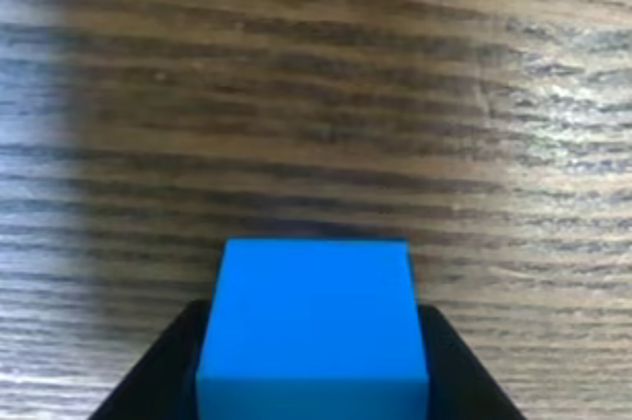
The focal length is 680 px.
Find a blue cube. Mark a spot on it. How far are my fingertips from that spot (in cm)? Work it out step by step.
Where the fingertips would meet: pixel (309, 341), depth ≈ 9.9 cm
Blue cube: pixel (313, 381), depth ≈ 7.3 cm
Forward = object depth − fingertip depth = 7.3 − 9.9 = -2.6 cm
Right of the fingertips ≈ 0.0 cm
Down from the fingertips ≈ -0.4 cm
Straight-line distance = √(forward² + right² + down²) = √((-2.6)² + 0.0² + (-0.4)²) = 2.6 cm
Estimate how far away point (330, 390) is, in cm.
7.3
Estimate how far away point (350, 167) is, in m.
0.092
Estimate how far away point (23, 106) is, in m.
0.089
